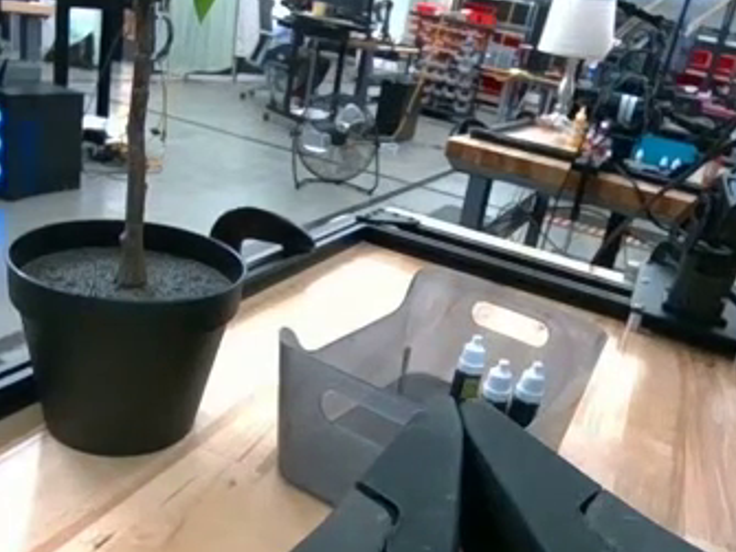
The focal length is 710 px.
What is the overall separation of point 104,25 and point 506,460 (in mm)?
3811

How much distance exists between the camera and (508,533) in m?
0.072

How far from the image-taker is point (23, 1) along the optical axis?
2826 millimetres

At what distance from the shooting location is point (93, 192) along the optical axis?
3296mm

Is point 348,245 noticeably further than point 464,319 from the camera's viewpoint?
Yes

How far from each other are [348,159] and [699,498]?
3.821 metres

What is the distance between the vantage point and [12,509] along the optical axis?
0.333 metres

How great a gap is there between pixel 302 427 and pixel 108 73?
3.637 metres

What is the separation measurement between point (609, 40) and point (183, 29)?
364.3cm

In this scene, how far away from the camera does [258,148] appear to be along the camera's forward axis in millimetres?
4226

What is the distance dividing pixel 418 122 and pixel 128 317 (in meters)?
4.757

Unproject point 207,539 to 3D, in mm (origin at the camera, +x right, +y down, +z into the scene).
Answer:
(-76, 126, 335)

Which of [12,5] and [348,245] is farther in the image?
[12,5]

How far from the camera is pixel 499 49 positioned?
4493 millimetres

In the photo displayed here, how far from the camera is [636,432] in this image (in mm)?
504

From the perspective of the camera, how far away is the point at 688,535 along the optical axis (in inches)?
15.63

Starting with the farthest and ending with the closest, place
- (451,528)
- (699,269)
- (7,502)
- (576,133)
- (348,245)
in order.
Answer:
(576,133)
(348,245)
(699,269)
(7,502)
(451,528)

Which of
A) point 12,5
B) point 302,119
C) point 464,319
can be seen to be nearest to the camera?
point 464,319

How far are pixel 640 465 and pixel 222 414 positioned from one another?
27.6 cm

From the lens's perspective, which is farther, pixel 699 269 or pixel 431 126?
pixel 431 126

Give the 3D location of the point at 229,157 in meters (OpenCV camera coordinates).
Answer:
(-0.742, -0.637, 3.929)

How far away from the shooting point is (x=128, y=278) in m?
0.387

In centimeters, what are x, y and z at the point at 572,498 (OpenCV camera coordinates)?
(2.1, 2.2, 7.0)
